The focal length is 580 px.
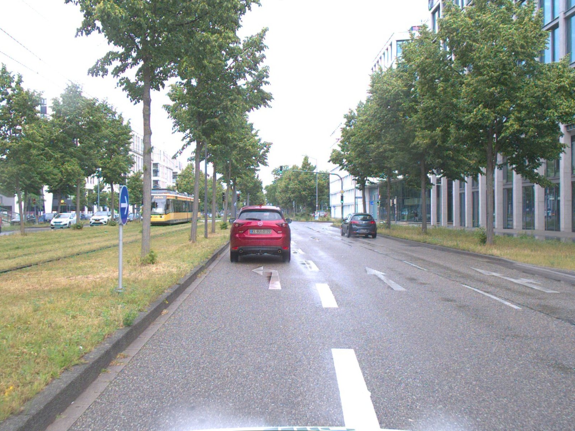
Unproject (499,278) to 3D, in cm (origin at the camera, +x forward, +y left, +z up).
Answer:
(1414, -513, -145)

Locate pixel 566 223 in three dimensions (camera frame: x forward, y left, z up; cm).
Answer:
(3951, -1882, -51)

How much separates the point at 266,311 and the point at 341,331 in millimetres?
1645

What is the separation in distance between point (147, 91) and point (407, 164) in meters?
23.6

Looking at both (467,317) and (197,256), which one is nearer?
(467,317)

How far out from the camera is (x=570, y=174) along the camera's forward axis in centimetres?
3952

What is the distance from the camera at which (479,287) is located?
39.8 ft

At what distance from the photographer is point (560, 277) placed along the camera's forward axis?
1395 centimetres

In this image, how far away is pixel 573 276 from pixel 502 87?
981 centimetres

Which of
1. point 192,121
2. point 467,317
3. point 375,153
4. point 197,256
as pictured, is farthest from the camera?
point 375,153

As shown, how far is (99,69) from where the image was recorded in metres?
12.4

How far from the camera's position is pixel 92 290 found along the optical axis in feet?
32.6

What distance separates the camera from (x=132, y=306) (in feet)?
26.5

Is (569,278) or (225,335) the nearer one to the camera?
(225,335)

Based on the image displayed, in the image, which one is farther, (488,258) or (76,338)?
(488,258)

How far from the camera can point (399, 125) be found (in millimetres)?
33887

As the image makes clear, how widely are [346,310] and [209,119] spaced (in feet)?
52.8

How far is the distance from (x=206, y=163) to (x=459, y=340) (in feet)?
76.2

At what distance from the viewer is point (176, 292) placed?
1004 cm

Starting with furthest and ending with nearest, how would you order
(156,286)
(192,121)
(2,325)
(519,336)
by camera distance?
1. (192,121)
2. (156,286)
3. (519,336)
4. (2,325)

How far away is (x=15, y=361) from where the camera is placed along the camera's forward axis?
5304 millimetres

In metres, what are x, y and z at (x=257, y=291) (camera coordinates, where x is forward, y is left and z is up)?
(11.31, 0.60, -1.41)

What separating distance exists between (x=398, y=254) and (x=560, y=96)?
8.12 metres
